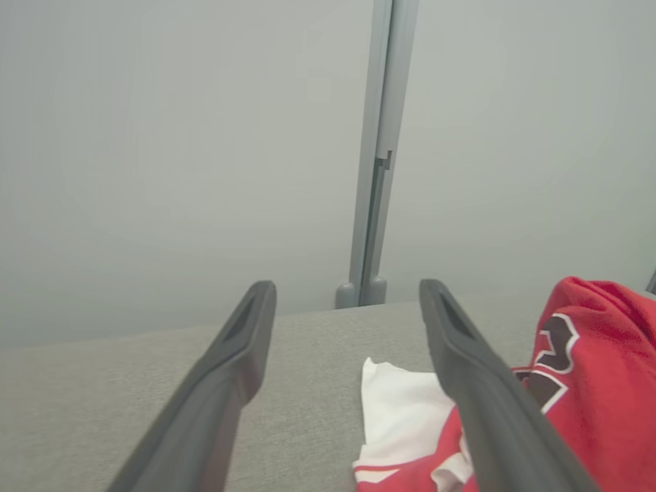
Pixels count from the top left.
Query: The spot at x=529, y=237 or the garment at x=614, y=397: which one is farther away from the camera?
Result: the spot at x=529, y=237
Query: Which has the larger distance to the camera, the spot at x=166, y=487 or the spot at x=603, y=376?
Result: the spot at x=603, y=376
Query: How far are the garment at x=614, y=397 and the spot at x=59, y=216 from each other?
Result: approximately 627 millimetres
